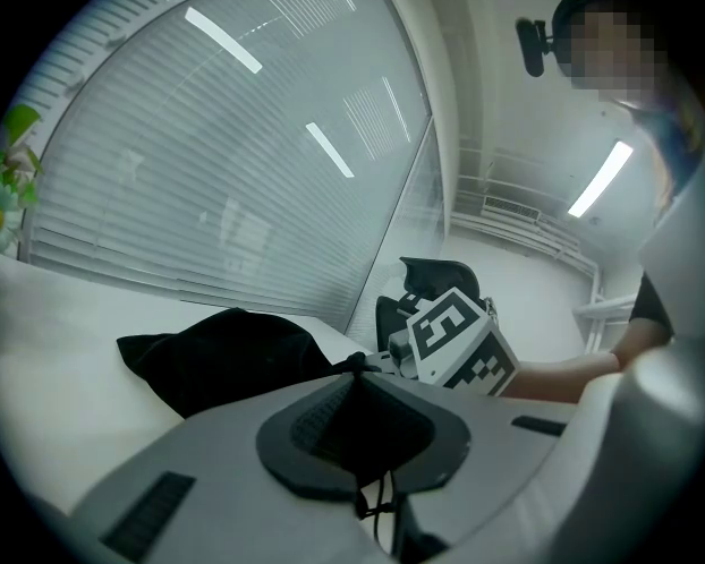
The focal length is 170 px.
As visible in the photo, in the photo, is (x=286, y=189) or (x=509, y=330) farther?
(x=509, y=330)

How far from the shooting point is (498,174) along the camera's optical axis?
1.901 metres

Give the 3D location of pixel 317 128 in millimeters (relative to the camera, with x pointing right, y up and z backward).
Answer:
(-101, 443, -390)

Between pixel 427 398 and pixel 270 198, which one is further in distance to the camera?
pixel 270 198

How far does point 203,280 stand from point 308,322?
0.317 meters

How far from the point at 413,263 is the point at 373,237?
276mm

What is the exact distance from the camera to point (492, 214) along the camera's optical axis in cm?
217.3

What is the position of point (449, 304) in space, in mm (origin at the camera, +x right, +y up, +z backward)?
(82, -19, -132)

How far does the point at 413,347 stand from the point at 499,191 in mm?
3523

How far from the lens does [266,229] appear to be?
0.402m

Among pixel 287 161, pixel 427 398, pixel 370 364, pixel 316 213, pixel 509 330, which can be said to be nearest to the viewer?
pixel 427 398

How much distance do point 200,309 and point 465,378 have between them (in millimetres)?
435

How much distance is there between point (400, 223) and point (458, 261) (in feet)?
7.605

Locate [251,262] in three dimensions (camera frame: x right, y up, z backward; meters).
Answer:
(-0.257, 0.051, -0.396)

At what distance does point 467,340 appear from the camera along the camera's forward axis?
0.090m

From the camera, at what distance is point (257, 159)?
1.028ft

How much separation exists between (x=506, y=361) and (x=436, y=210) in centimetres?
211.0

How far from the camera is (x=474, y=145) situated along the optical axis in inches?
70.38

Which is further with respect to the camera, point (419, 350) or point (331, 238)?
point (331, 238)

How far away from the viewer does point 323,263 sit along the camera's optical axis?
2.006ft

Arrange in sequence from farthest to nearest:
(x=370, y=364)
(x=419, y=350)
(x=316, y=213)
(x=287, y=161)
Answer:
(x=316, y=213) > (x=287, y=161) > (x=370, y=364) > (x=419, y=350)

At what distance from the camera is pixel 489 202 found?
81.98 inches

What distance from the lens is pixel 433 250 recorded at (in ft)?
7.278
